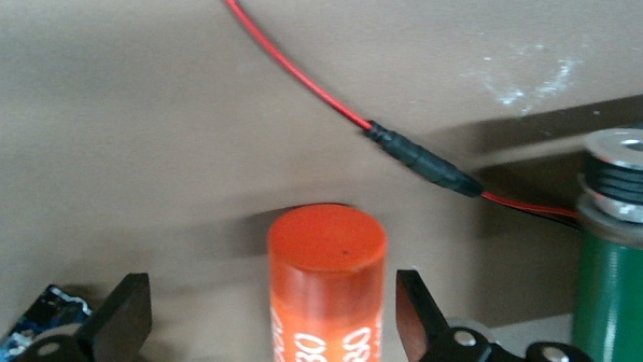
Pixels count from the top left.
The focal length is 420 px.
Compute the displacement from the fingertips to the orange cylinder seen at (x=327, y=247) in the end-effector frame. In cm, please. 2.0 cm right, then 1.7 cm up, then 0.7 cm back
